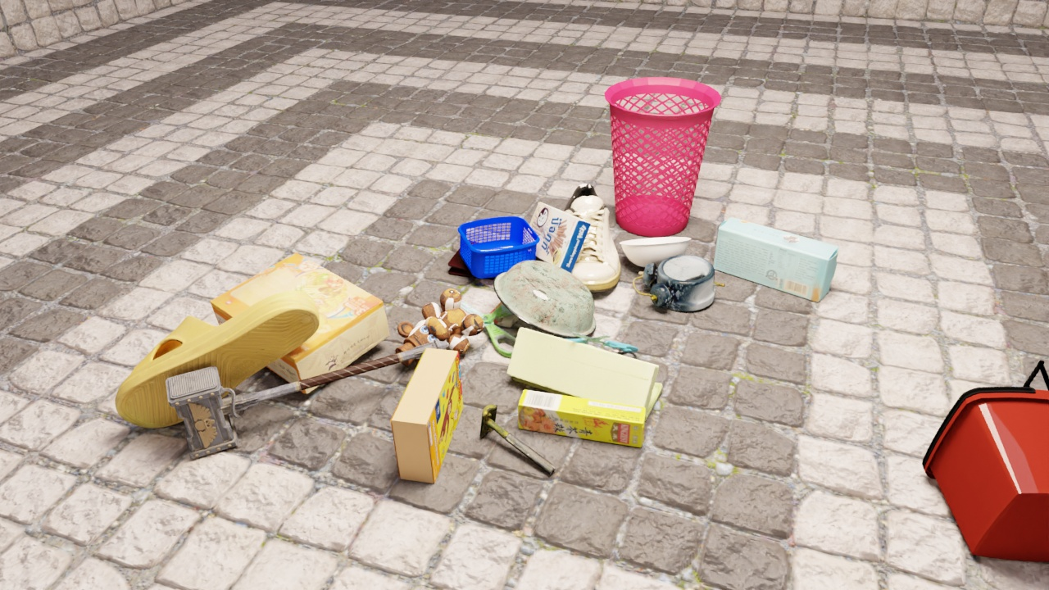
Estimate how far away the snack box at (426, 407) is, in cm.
85.7
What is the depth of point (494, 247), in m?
1.142
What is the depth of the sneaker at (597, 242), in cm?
118.7
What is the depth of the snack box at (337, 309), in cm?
101.6
